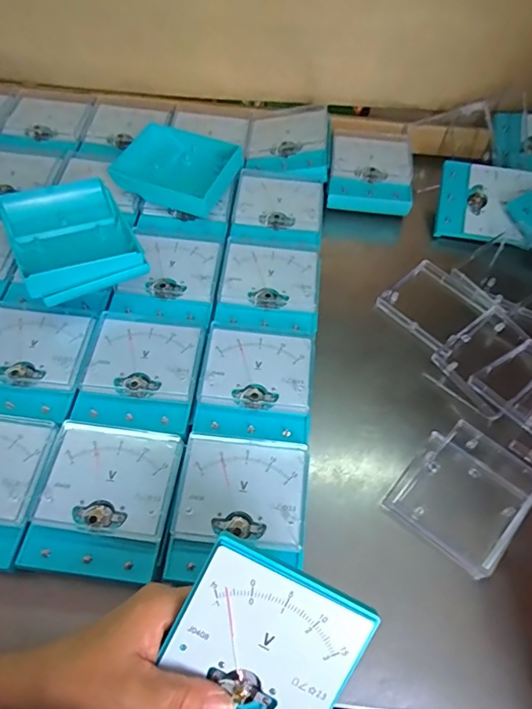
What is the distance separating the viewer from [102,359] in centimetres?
41.2

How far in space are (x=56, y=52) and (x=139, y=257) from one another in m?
0.384

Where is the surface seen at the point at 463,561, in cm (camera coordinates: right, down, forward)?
(16.1, 16.9, 35.3)

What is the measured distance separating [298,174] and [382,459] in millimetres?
351

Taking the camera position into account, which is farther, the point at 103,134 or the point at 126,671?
the point at 103,134

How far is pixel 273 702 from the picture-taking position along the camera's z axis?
0.743ft

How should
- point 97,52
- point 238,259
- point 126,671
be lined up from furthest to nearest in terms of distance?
point 97,52
point 238,259
point 126,671

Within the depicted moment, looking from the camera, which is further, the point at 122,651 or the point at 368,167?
the point at 368,167

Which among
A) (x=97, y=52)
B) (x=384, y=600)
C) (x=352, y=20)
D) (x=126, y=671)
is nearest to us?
(x=126, y=671)

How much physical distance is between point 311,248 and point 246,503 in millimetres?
286

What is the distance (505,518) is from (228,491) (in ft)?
0.772

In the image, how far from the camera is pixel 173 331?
435 millimetres

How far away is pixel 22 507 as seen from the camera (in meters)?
0.327

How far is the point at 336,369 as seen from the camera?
44.4cm

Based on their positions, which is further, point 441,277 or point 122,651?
point 441,277

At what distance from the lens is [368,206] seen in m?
0.574

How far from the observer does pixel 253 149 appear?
0.592m

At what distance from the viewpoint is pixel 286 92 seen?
0.633 meters

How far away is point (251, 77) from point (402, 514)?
0.557 m

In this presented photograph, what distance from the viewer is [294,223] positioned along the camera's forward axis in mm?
532

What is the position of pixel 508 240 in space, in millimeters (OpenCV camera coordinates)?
(276, -126, 540)

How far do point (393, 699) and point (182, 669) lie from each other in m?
0.168

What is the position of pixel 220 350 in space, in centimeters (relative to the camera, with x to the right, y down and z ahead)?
(-4.2, -0.1, 42.1)
